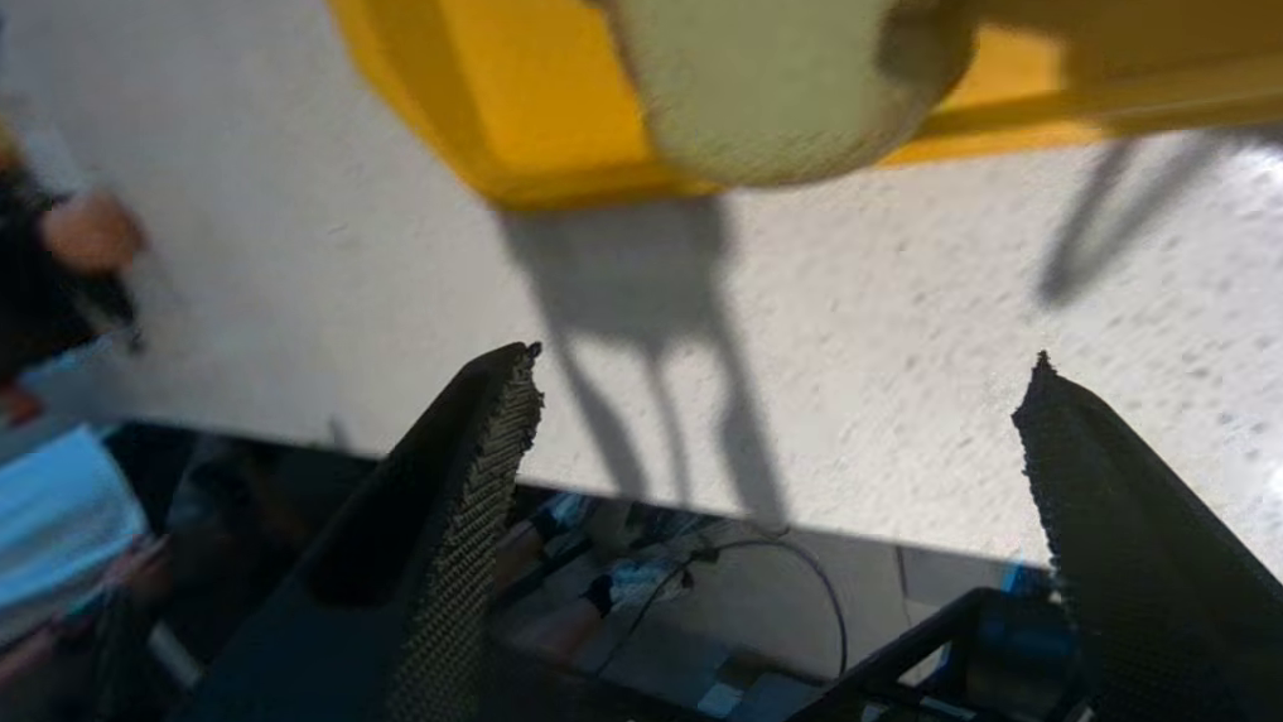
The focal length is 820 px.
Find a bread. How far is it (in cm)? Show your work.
Location: (775, 70)
Edge pixels: (631, 78), (961, 78)
Size in the image = 961 - 631 = 330 px
Actual size: about 9.1 cm
Depth = focal length * actual size / size in the image = 820 * 9.1 / 330 = 22.6 cm
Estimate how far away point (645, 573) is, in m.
1.865
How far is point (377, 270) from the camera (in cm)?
44.0
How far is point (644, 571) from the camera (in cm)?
186.7
